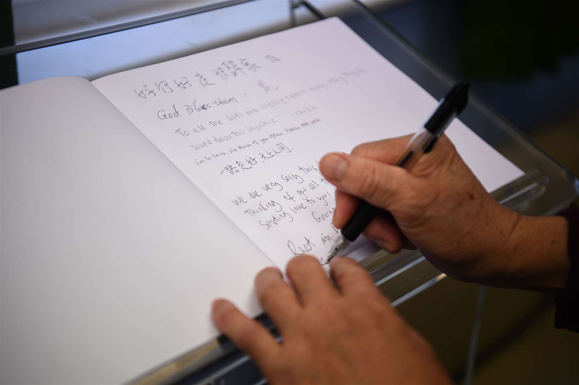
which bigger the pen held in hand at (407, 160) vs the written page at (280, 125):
written page
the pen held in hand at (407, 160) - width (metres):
0.009
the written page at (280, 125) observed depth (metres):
0.492
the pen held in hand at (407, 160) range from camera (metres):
0.422
